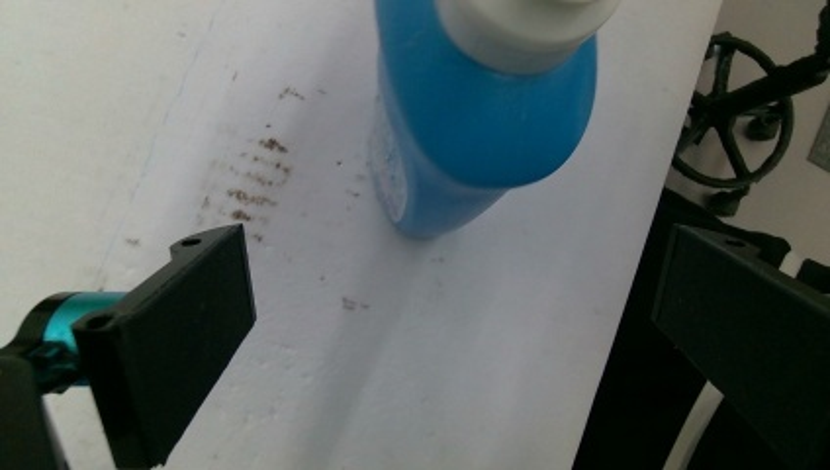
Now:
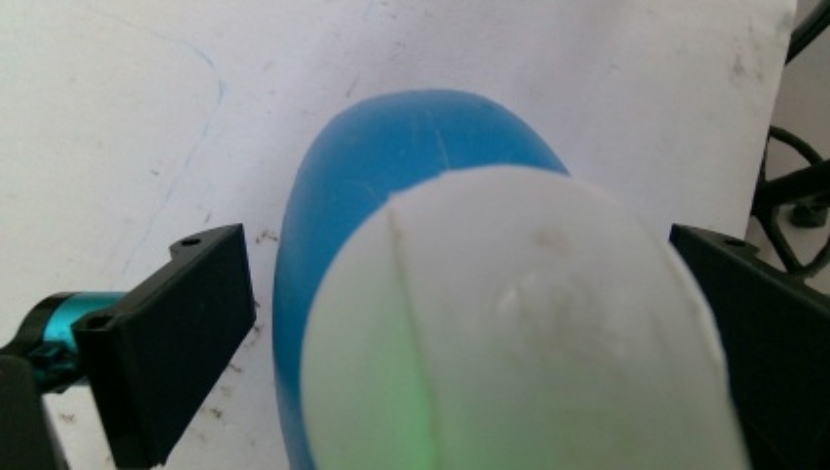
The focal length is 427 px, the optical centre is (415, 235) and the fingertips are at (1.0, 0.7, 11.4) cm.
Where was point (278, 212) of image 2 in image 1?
[304, 71]
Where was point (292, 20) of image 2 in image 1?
out of view
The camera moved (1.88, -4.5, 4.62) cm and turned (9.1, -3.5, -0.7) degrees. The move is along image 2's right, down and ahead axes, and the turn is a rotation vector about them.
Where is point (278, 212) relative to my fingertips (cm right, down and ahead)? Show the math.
In image 1: (304, 71)
Lens distortion: small
Corrected for the turn = (304, 71) rotated by (-9.1, 3.5, 0.7) degrees = (337, 145)
Parallax in y = 145 − 212 = -67 px
Pixels from centre = 145 − 235 = -90 px
Depth = (focal length × move down − pixels from centre × move ahead) / parallax = (427 × (-4.5) − (-90) × 4.62) / (-67) = (-1921.5 − (-415.8)) / (-67) = -1505.7 / (-67) = 22.5 cm
Right of the camera = (x − centre x) × depth / focal length = (278 − 415) × 22.5 / 427 = -7.2 cm
Down from the camera = (y − centre y) × depth / focal length = (212 − 235) × 22.5 / 427 = -1.2 cm
Offset = (right, down, depth) − fingertips = (-7.2, -1.2, 22.5) − (1.0, 0.7, 11.4) = (-8.2, -1.9, 11.1) cm
Between the fingers? no
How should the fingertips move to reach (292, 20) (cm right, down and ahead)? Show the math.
In image 1: out of view, so can't triangulate
Depth by eye ≈ 25.1 cm
Right of the camera = (x − centre x) × depth / focal length = (292 − 415) × 25.1 / 427 = -7.2 cm
Down from the camera = (y − centre y) × depth / focal length = (20 − 235) × 25.1 / 427 = -12.6 cm
Offset = (right, down, depth) − fingertips = (-7.2, -12.6, 25.1) − (1.0, 0.7, 11.4) = (-8.2, -13.3, 13.7) cm
Between the fingers? no
